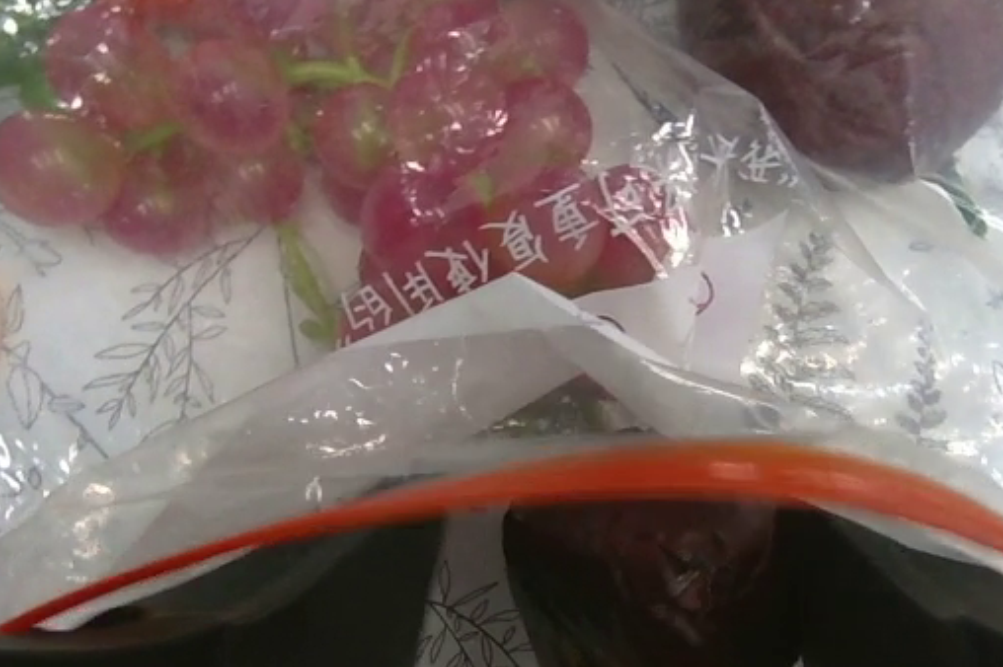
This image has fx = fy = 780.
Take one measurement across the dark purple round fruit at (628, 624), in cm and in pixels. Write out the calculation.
Physical span ≈ 4.3 cm
Opposite edges: (527, 629), (795, 618)
Span in the image = √((795 - 527)² + (629 - 618)²) = 268 px
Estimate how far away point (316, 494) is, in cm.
14.0
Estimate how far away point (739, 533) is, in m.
0.118
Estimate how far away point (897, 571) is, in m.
0.089
